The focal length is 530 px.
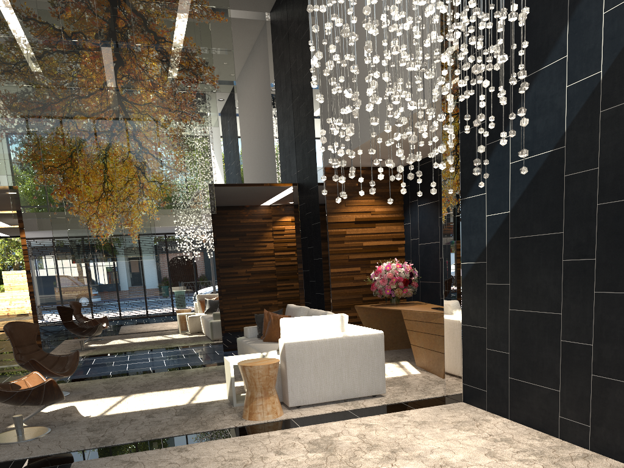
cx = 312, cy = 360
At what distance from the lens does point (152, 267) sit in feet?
28.0

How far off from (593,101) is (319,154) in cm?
515

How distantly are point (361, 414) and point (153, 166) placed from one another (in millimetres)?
5002

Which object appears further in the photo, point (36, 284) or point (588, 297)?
point (36, 284)

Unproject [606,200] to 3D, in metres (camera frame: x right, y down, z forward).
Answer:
(1.81, -0.99, 3.24)

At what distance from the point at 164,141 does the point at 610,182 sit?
6.14m

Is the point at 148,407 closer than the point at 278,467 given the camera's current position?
No

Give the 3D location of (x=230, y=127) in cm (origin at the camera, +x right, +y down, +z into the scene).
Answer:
(-134, -381, 860)

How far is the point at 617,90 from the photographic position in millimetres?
3085

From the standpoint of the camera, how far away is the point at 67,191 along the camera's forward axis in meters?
7.19

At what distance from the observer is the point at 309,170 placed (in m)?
8.40

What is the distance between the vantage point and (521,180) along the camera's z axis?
391cm

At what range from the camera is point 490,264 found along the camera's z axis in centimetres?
437

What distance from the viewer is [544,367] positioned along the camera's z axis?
3905 millimetres

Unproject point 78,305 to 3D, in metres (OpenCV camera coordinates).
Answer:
(-3.68, -0.86, 8.29)

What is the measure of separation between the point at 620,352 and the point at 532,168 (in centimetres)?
147

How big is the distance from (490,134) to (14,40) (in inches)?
247

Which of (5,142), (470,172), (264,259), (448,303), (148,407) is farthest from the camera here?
(264,259)

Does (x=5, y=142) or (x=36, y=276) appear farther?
(x=36, y=276)

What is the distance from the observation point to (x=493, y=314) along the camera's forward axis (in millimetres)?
4406

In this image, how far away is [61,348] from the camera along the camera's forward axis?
8.30 metres

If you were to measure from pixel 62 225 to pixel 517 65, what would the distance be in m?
6.00

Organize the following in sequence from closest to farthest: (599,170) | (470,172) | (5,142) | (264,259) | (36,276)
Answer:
(599,170)
(470,172)
(5,142)
(36,276)
(264,259)
